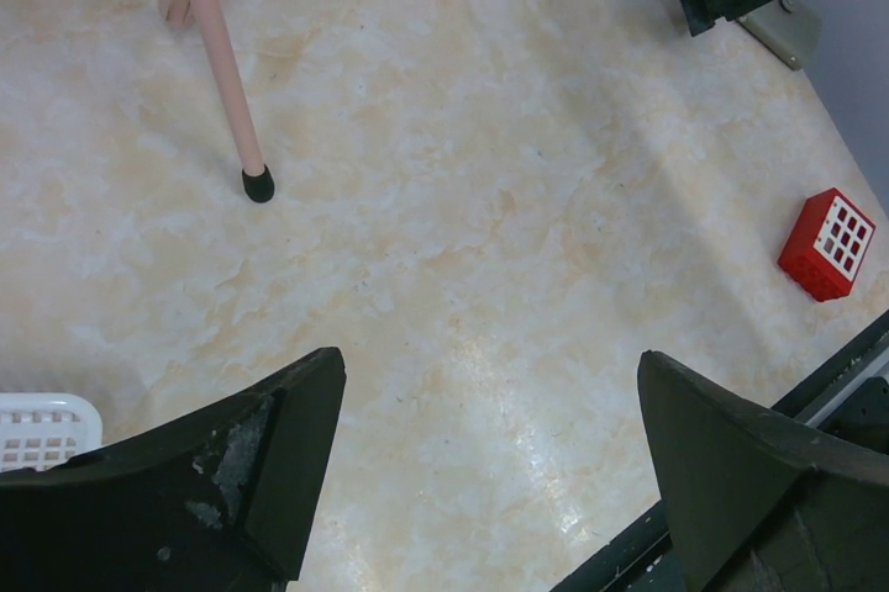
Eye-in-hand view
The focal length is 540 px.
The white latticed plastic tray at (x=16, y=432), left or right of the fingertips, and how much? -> left by 270 mm
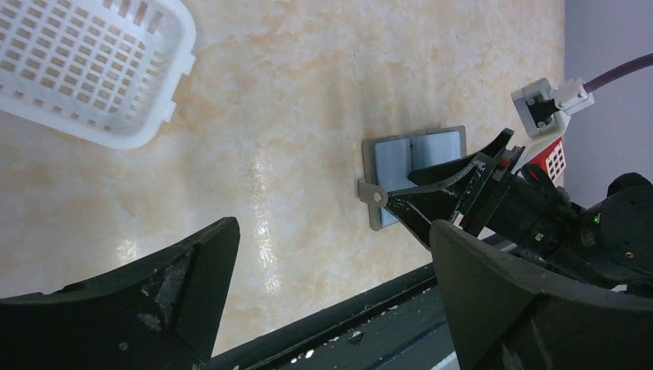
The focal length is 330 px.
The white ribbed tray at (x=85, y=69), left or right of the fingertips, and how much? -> left by 165 mm
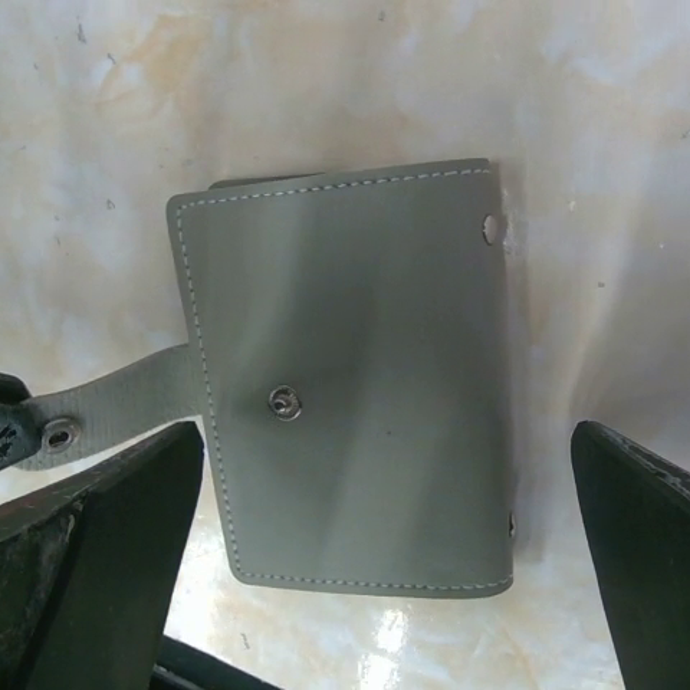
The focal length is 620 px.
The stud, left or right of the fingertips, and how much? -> left by 25 mm
